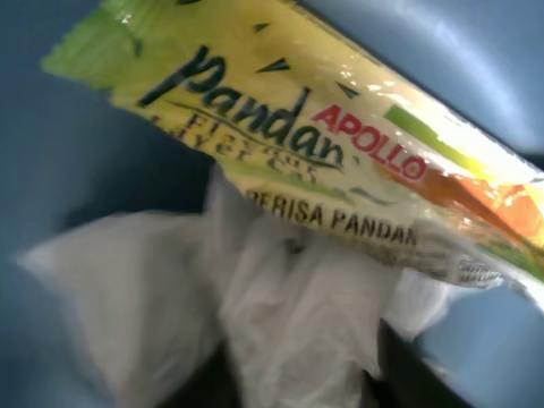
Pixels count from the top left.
Question: Estimate the distance from the camera to the surface at (196, 28).
Answer: 3.1 in

Question: the depth at the surface at (83, 213)?
Answer: 3.9 in

Question: What is the distance between the camera and the surface at (34, 313)?
Answer: 3.6 in

Question: From the surface at (189, 217), how far is the surface at (34, 313)?
Answer: 1.7 in

